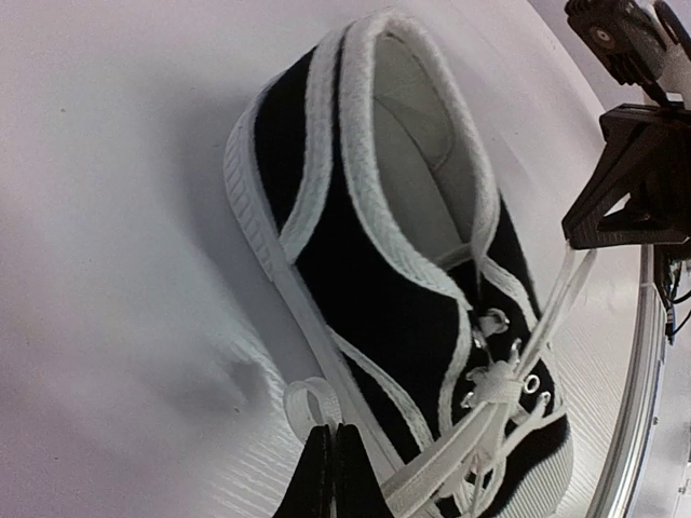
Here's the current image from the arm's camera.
[request] Which is the closer of the two, the spot at column 102, row 480 or the spot at column 86, row 178?
[reply] The spot at column 102, row 480
[request] Give the pixel coordinates of a knot.
[reply] column 495, row 383
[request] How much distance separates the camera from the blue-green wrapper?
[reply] Blue-green wrapper not visible
[request] What's the depth to the spot at column 187, row 87?
[reply] Roughly 5.7 inches
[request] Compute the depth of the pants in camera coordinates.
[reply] Pants not found
